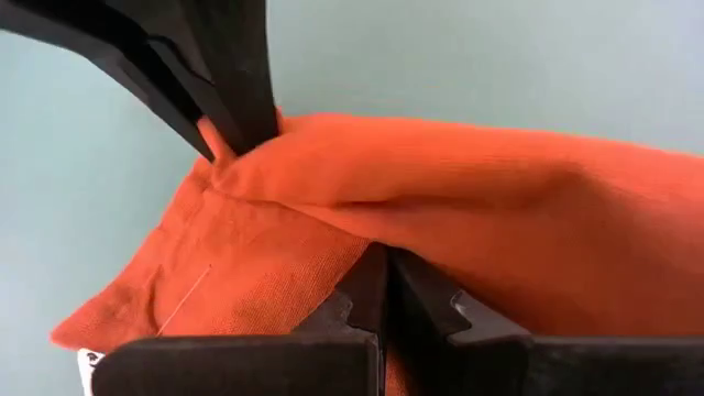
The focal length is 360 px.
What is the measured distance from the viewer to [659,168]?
3.79 inches

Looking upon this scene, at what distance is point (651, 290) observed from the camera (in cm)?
9.2

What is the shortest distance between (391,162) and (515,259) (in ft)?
0.154

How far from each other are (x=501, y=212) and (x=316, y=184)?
0.197 ft

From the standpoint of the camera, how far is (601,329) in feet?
0.315

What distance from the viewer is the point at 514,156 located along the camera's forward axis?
102mm

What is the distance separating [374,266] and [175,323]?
0.271 ft

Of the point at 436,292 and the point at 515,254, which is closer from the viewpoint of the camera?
the point at 436,292

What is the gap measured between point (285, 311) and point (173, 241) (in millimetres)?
60

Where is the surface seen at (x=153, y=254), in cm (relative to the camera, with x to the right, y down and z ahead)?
(-8.1, 2.2, 14.1)

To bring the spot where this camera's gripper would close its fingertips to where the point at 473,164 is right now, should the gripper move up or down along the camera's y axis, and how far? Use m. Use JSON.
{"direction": "up", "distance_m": 0.030}

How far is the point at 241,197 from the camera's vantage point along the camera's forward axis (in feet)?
0.451

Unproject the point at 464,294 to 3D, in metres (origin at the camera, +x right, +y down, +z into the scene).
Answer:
(0.022, 0.019, 0.073)

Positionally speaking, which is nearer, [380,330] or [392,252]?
[380,330]

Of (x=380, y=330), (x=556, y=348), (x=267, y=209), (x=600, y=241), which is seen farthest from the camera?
(x=267, y=209)

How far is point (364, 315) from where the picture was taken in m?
0.065

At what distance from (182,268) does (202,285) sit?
0.013 m

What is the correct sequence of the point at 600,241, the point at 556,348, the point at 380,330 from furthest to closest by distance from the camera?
1. the point at 600,241
2. the point at 380,330
3. the point at 556,348

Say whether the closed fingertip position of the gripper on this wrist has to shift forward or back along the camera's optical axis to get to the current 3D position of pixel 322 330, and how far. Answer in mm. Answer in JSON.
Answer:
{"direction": "back", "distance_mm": 50}

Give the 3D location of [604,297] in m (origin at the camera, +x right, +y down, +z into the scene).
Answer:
(0.068, 0.027, 0.096)

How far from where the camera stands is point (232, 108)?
111mm

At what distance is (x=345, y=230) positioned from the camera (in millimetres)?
123

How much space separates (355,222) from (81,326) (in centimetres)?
11.1

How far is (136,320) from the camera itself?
0.430 ft

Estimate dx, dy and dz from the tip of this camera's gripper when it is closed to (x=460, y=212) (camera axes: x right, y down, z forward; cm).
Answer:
(2.3, -1.5, 0.1)

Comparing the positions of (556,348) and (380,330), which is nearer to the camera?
(556,348)

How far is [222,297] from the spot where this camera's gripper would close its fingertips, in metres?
0.059
